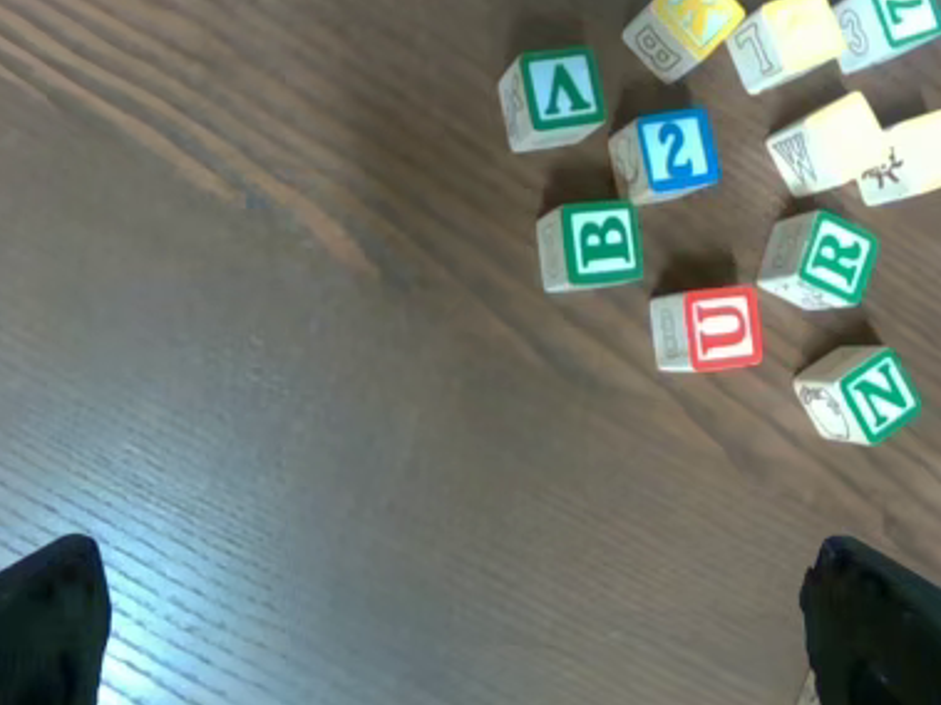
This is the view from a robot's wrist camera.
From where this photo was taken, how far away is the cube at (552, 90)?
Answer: 29.9 cm.
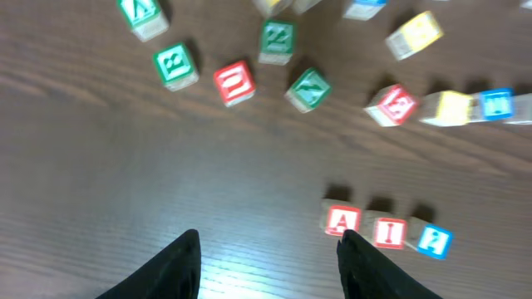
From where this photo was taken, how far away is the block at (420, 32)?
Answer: 26.2 cm.
